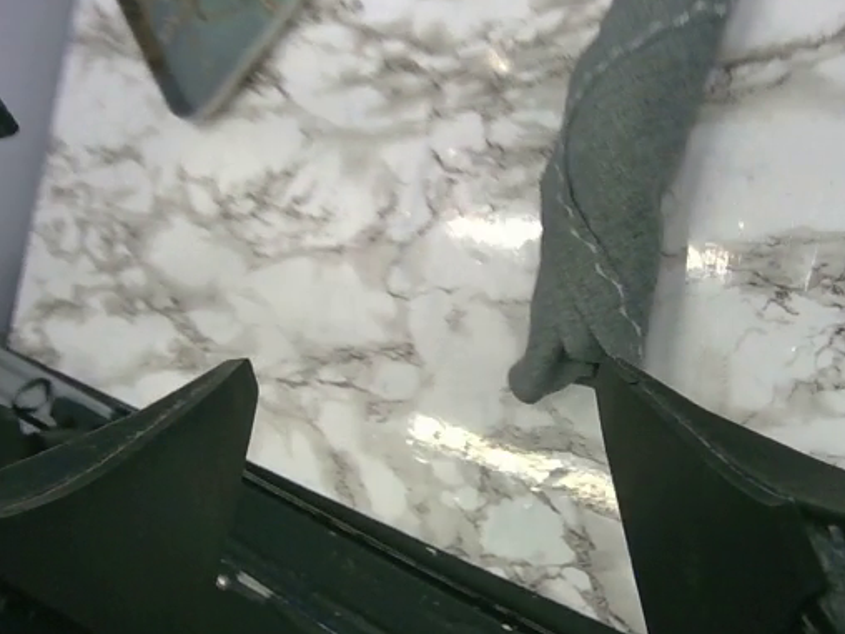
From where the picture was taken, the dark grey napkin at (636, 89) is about 12.4 inches away.
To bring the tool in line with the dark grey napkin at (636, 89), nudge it right.
